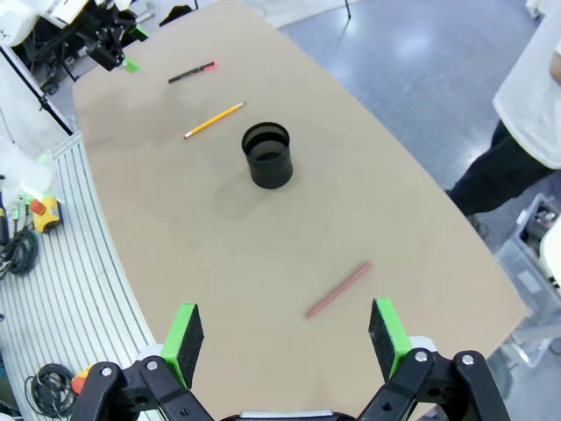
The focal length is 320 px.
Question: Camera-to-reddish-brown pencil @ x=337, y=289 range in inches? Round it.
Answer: approximately 20 in

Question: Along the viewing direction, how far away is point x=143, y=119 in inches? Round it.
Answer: approximately 27 in

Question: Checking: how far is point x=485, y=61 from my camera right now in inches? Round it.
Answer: approximately 76 in

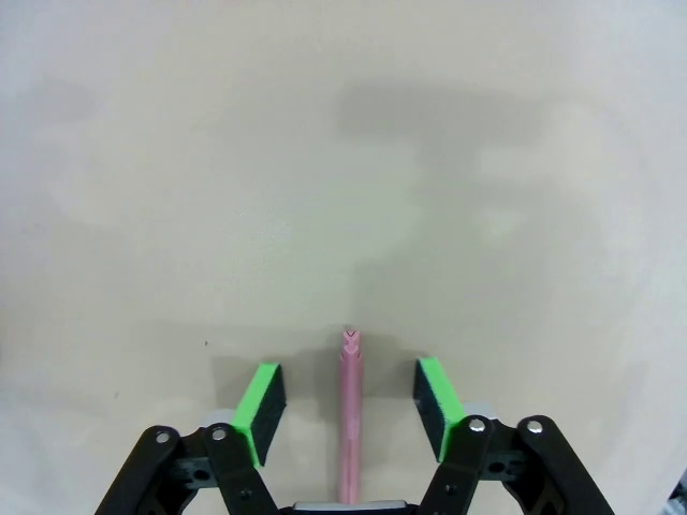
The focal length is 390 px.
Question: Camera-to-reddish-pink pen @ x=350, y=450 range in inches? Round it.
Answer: approximately 6 in

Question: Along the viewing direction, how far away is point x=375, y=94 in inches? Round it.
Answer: approximately 5 in

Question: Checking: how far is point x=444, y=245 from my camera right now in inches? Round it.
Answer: approximately 6 in

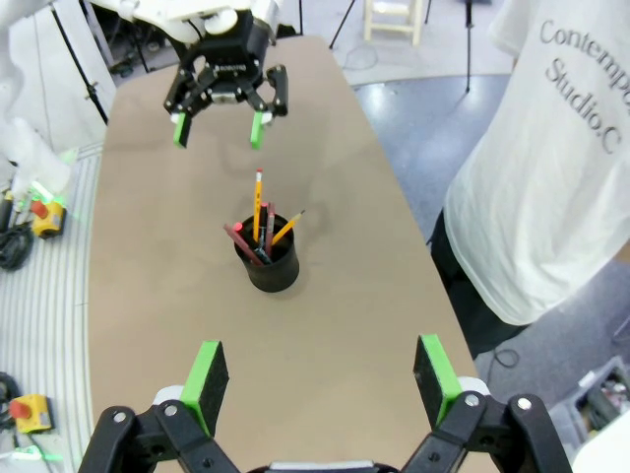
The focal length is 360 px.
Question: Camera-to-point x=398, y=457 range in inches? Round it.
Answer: approximately 17 in

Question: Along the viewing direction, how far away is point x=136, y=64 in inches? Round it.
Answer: approximately 97 in

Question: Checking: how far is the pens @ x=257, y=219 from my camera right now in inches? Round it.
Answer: approximately 19 in

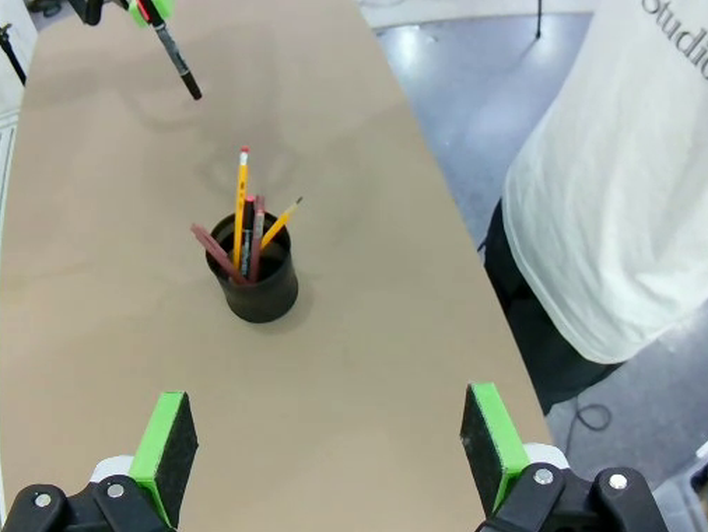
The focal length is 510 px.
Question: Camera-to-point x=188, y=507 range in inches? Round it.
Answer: approximately 18 in

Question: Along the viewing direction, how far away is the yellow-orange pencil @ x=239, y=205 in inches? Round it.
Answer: approximately 18 in

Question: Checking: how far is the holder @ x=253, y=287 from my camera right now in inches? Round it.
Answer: approximately 18 in

